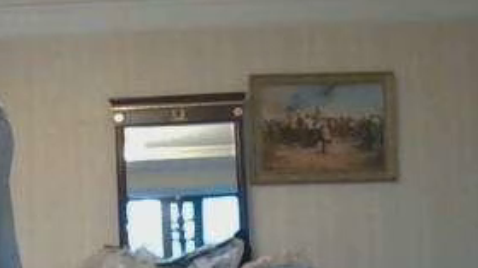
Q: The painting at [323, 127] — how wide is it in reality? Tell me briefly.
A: Best guess: 0.82 meters.
